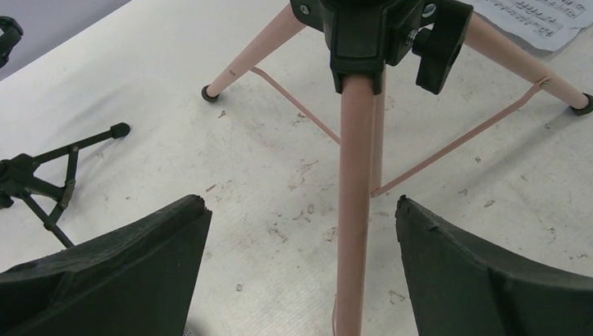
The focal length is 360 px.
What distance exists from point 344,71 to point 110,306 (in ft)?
0.32

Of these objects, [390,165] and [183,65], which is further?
[183,65]

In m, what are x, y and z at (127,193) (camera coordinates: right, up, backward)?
(-0.188, -0.029, -0.404)

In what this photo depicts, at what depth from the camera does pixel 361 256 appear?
166 mm

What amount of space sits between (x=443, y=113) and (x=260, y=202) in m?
0.21

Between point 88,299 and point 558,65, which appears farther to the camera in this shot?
point 558,65

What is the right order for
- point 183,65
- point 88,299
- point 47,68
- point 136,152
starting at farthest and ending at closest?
point 47,68 > point 183,65 > point 136,152 > point 88,299

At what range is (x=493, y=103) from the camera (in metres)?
0.36

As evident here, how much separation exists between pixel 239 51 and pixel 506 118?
0.32m

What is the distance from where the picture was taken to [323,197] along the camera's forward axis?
0.35 metres

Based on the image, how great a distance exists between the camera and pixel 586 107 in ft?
1.06

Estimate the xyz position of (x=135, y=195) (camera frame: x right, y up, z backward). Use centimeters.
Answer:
(-17.8, -3.0, -40.1)

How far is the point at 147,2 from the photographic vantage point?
0.54 m

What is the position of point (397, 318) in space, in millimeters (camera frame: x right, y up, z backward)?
(86, -128, -298)

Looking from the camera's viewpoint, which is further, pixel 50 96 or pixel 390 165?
pixel 50 96

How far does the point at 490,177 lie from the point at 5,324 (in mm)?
356

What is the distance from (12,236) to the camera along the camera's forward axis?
41.1cm

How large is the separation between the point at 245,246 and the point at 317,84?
0.20m

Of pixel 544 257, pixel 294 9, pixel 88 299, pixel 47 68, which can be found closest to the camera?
pixel 88 299

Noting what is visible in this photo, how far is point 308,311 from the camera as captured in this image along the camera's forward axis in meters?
0.32

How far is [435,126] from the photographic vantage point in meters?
0.36

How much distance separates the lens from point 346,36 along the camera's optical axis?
0.401 feet
